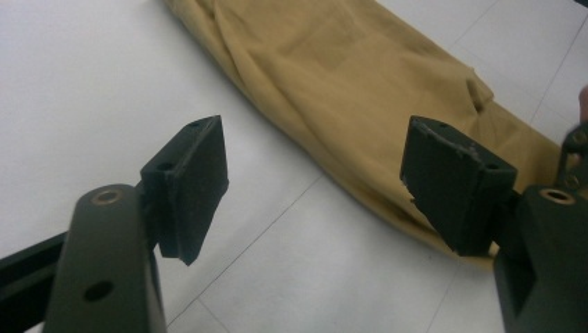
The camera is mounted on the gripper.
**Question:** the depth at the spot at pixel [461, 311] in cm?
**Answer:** 15.8

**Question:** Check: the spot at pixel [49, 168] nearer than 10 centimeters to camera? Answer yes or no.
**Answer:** no

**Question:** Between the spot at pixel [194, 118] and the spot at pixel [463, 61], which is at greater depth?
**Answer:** spot at pixel [463, 61]

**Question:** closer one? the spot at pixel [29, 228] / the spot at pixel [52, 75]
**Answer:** spot at pixel [29, 228]

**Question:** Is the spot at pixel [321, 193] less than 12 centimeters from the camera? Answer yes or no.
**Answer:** no

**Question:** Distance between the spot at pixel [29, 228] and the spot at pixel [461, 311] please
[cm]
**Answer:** 21.4

